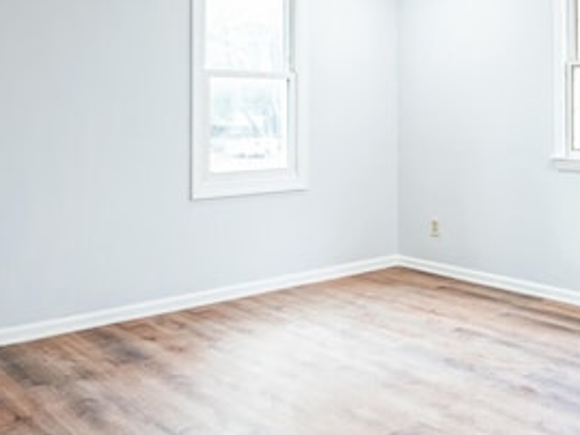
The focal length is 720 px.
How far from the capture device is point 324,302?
4878 mm

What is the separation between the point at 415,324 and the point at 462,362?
25.3 inches

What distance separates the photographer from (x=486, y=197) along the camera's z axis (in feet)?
17.3

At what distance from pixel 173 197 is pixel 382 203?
1.96 meters

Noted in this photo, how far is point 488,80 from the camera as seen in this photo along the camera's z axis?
5.15m

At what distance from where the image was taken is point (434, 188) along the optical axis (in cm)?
563

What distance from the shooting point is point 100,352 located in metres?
3.87

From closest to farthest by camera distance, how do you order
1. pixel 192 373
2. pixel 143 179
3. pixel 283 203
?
1. pixel 192 373
2. pixel 143 179
3. pixel 283 203

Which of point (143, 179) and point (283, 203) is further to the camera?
point (283, 203)

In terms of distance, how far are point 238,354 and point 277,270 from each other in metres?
1.38

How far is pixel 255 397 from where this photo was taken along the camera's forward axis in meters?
3.32

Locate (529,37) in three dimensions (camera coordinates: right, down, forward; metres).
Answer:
(1.62, -1.23, 4.87)

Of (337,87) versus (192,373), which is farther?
(337,87)

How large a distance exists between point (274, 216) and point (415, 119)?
4.75 ft

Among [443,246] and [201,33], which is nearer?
[201,33]

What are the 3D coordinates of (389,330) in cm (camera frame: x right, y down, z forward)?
(56, 63, 429)

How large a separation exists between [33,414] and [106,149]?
1654 mm

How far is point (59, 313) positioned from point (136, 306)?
0.49m

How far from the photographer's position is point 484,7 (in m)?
5.10

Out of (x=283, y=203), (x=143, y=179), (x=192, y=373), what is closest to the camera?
(x=192, y=373)

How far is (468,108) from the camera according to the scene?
209 inches

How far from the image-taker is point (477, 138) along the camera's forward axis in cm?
528

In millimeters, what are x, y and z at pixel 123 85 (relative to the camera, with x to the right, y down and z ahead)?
(-999, -799, 4226)
